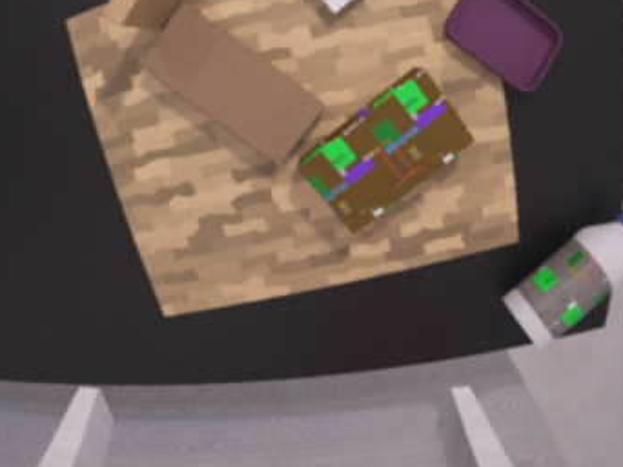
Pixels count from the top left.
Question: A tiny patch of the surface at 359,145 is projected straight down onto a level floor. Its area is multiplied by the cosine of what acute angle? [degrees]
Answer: 0 degrees.

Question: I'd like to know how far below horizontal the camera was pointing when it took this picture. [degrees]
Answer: 68 degrees.

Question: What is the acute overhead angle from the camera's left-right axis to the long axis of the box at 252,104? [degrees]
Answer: 38 degrees.

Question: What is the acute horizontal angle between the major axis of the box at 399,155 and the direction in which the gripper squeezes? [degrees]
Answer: 41 degrees.

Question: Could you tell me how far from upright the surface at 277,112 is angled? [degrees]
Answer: 90 degrees.

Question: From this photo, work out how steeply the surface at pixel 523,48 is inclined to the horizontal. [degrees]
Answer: 0 degrees.

